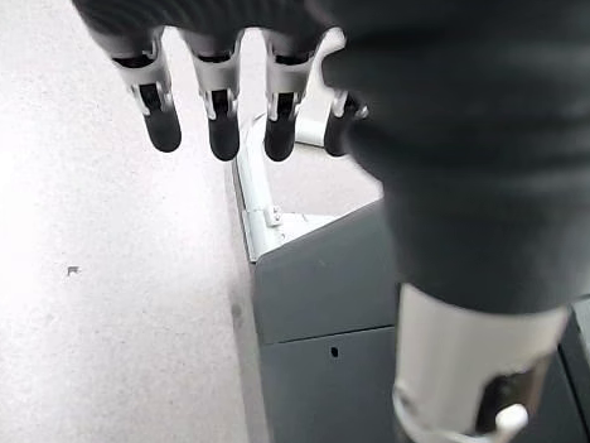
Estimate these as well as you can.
the spot at pixel (484,388) vs the spot at pixel (380,345) farther	the spot at pixel (380,345)
the spot at pixel (13,38) depth beyond the spot at pixel (482,67)	51 cm
the spot at pixel (87,383) distance to camera	43 cm
the spot at pixel (226,282) / the spot at pixel (484,388) distance	55 cm
the spot at pixel (13,38)–the spot at pixel (87,383) distance	49 cm
